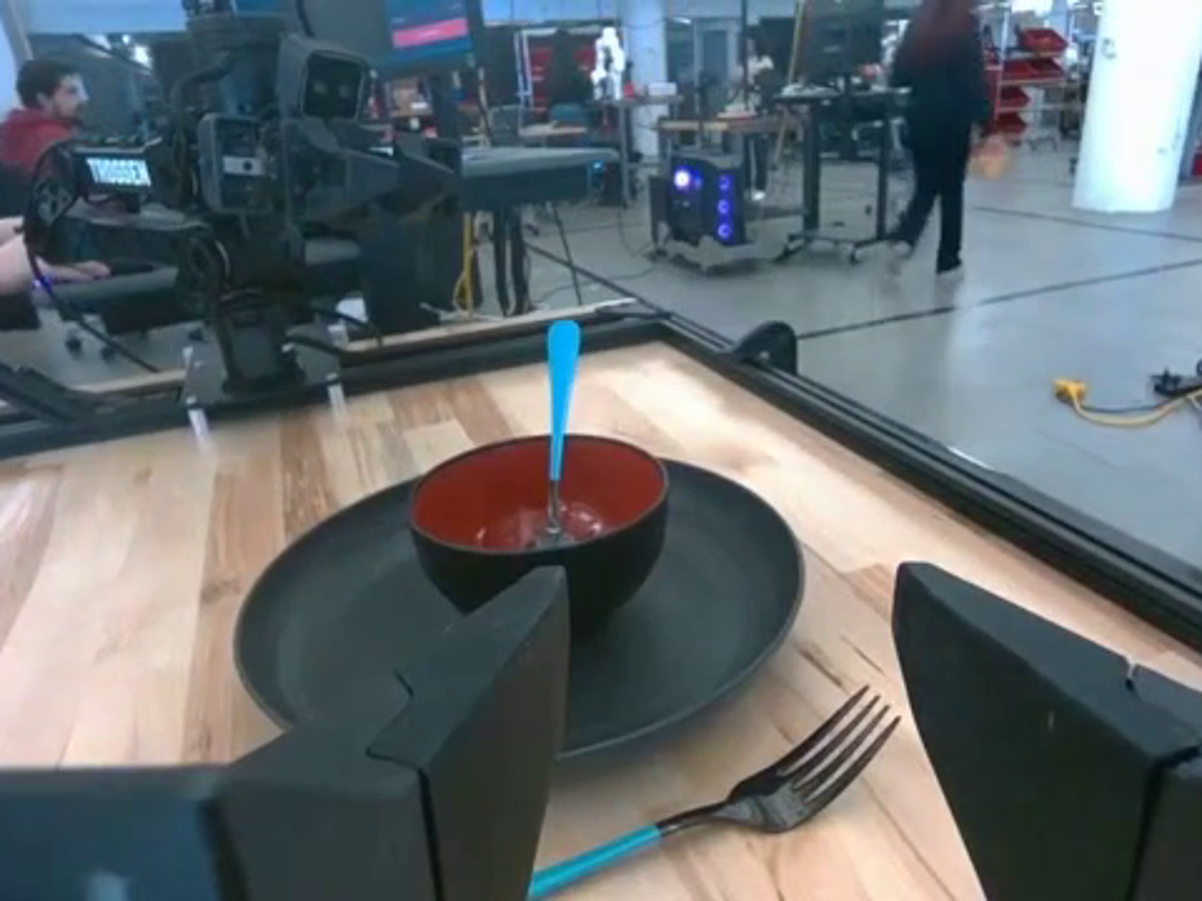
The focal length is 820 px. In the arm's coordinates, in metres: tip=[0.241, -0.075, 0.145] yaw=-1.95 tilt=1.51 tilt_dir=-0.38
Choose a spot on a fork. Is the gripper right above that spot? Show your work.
Fork: pixel (780, 799)
Spot straight below the gripper: below the picture
Gap right in the picture ≈ 0.031 m
Gap up in the picture ≈ 0.117 m
Picture right, in the arm's axes = (cos(yaw), sin(yaw)) = (cos(-1.95), sin(-1.95)) = (-0.370, -0.929)
Picture up, in the arm's axes = (-sin(yaw), cos(yaw)) = (0.929, -0.370)
Move = gap right × picture right + gap up × picture up = 0.031 × (-0.370, -0.929) + 0.117 × (0.929, -0.370) = (0.097, -0.072) m
Goal = tip + move = (0.241, -0.075) + (0.097, -0.072) = (0.338, -0.147) m
Distance to move = √(0.097² + (-0.072)²) = 0.121 m
Lined up (within 0.02 m)? 0.121 ≥ 0.02, so no
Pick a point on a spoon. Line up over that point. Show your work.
Spoon: pixel (557, 449)
Spot straight below the gripper: below the picture
Gap right in the picture ≈ -0.058 m
Gap up in the picture ≈ 0.254 m
Picture right, in the arm's axes = (cos(yaw), sin(yaw)) = (cos(-1.95), sin(-1.95)) = (-0.370, -0.929)
Picture up, in the arm's axes = (-sin(yaw), cos(yaw)) = (0.929, -0.370)
Move = gap right × picture right + gap up × picture up = -0.058 × (-0.370, -0.929) + 0.254 × (0.929, -0.370) = (0.257, -0.040) m
Goal = tip + move = (0.241, -0.075) + (0.257, -0.040) = (0.498, -0.115) m
Distance to move = √(0.257² + (-0.040)²) = 0.260 m
Lined up to begin with (within 0.02 m)? 0.260 ≥ 0.02, so no
